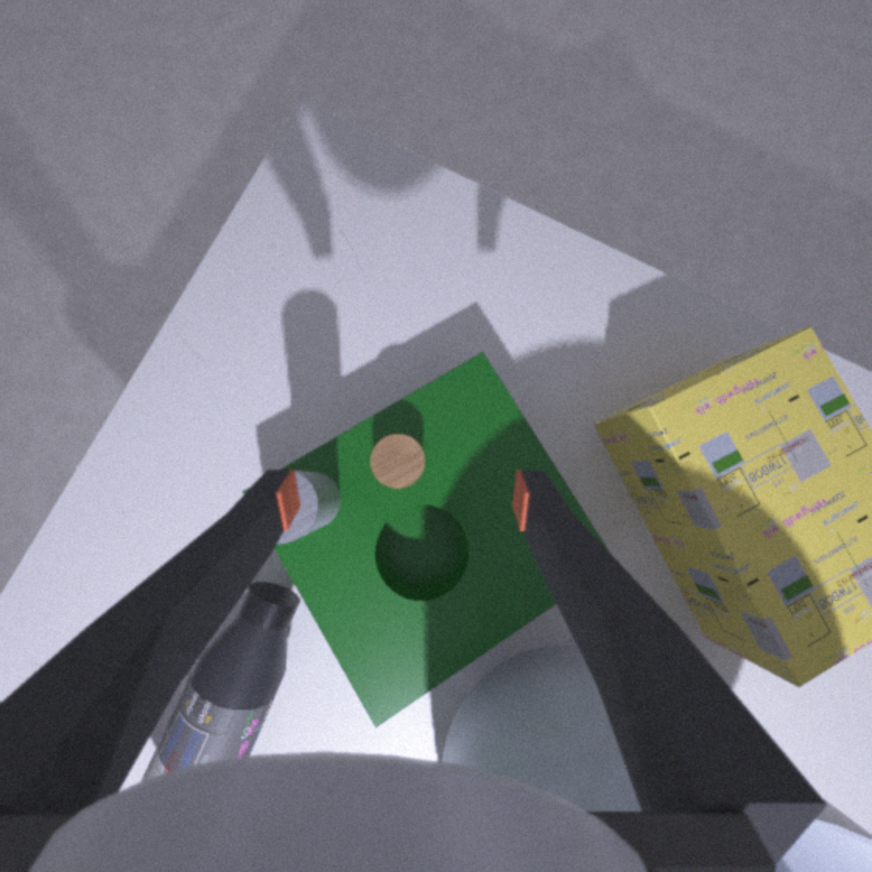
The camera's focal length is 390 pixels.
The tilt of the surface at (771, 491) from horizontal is 0 degrees.
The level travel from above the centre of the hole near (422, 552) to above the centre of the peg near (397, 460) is 5.3 centimetres.
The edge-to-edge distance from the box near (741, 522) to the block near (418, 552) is 4.3 centimetres.
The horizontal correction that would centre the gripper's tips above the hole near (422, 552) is 3.8 centimetres.
